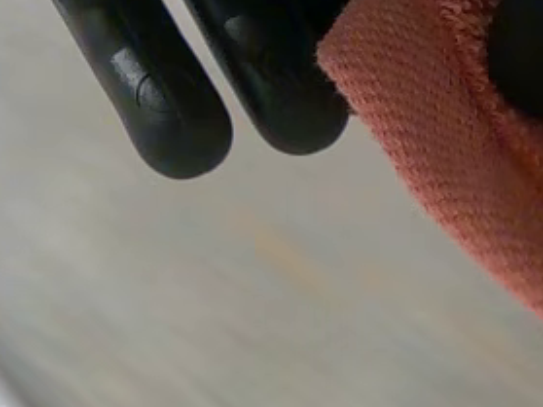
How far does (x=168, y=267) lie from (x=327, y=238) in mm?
131

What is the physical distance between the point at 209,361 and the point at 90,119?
0.226 m

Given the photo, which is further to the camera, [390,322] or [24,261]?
[24,261]

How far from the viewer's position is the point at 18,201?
0.673 m

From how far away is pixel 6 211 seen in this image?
0.677 m

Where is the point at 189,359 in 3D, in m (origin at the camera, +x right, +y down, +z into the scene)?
(-0.058, 0.114, 0.584)

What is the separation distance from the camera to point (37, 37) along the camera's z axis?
695mm

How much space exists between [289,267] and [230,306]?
53 mm

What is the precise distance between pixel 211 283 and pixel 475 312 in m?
0.199

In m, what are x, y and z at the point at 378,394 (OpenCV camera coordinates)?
(0.073, 0.129, 0.521)

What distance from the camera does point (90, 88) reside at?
0.661m

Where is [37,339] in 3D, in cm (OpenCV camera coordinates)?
(-18.2, 10.7, 64.2)

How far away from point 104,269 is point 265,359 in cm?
15.6

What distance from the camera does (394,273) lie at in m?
0.529

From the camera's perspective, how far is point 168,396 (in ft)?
1.926

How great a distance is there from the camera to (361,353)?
53.0 centimetres

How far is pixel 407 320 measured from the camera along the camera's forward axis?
520 mm

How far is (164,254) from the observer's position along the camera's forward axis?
1.993ft

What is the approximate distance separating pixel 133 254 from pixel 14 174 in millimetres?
140
